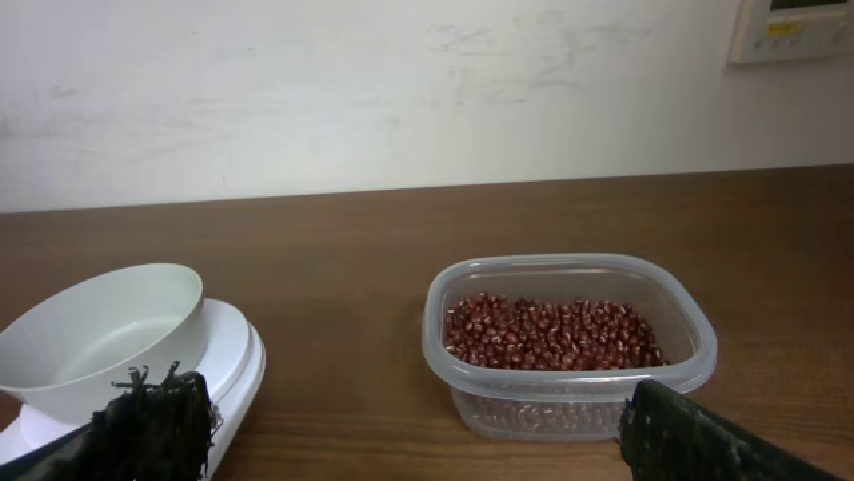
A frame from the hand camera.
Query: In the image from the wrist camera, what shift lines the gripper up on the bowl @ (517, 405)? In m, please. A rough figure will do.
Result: Right 0.05 m; down 0.11 m.
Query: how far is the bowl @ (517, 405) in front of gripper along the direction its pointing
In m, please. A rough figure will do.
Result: Around 0.11 m.
